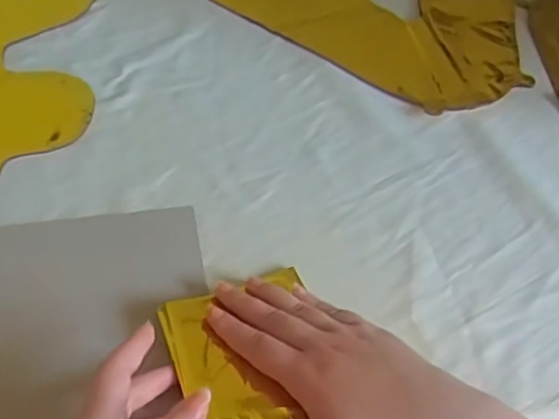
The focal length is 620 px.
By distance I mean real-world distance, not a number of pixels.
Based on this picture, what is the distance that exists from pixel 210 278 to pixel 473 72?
1.070 ft

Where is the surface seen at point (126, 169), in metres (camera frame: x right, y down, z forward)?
(-0.122, -0.032, 0.497)

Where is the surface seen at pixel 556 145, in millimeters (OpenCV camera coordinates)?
(241, -55, 541)

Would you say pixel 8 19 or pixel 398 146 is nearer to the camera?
pixel 398 146

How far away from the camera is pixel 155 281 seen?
0.439 metres

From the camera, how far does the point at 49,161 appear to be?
50.0cm

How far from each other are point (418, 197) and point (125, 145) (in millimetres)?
243

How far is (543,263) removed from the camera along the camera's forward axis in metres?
0.465

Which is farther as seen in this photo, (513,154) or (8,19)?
(8,19)

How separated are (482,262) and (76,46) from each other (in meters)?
0.410

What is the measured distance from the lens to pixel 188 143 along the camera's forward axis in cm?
51.7

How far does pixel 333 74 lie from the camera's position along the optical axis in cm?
58.5

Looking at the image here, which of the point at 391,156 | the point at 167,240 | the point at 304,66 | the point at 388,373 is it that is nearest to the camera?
the point at 388,373

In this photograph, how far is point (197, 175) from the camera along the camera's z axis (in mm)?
497

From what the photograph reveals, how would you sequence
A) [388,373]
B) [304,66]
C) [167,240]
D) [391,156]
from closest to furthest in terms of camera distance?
[388,373], [167,240], [391,156], [304,66]

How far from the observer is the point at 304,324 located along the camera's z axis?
390mm

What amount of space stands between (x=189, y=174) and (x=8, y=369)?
0.197 m

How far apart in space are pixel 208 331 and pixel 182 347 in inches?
0.80

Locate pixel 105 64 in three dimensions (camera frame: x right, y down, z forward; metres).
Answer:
(-0.158, -0.131, 0.574)

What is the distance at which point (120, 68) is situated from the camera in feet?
1.882

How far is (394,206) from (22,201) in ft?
0.944

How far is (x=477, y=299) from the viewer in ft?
1.454

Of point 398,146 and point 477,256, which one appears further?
point 398,146
